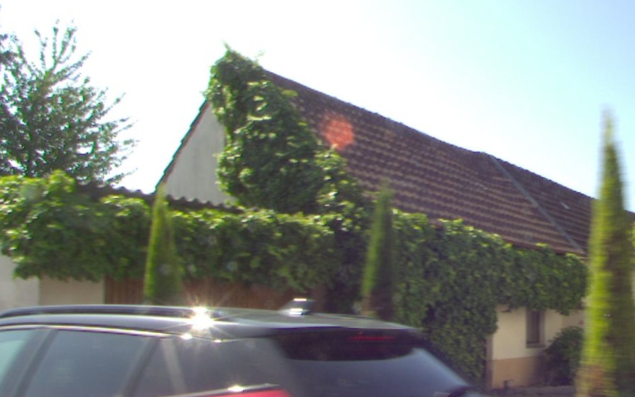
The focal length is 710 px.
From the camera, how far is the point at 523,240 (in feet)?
45.0

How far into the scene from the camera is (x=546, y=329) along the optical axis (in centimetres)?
1555

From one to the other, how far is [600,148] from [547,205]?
48.9 feet

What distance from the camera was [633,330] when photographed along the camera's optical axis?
3635 millimetres

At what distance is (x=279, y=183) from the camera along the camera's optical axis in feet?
36.2

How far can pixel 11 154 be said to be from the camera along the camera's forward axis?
113 ft

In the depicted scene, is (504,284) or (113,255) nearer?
(113,255)

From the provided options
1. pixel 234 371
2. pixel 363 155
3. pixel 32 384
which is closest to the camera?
pixel 234 371

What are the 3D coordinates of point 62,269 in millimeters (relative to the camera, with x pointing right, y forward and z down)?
(-2329, 7308, 671)

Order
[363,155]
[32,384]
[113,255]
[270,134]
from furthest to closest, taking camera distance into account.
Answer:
[363,155] → [270,134] → [113,255] → [32,384]

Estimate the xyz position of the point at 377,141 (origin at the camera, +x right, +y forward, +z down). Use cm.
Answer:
(114, 1353, -102)

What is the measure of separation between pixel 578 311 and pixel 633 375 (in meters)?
13.2

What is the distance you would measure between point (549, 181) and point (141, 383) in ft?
64.0

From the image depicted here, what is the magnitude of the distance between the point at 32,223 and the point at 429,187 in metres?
7.43

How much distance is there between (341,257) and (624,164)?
6136mm

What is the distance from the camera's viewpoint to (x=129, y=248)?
771 cm

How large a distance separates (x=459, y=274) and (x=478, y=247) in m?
0.70

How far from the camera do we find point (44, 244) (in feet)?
23.5

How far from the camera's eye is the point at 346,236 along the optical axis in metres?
9.86

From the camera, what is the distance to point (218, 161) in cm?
1272

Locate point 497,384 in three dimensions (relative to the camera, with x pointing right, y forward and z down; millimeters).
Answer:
(3572, 13685, 3553)

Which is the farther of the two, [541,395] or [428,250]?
[541,395]

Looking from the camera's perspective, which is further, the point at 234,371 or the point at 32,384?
the point at 32,384
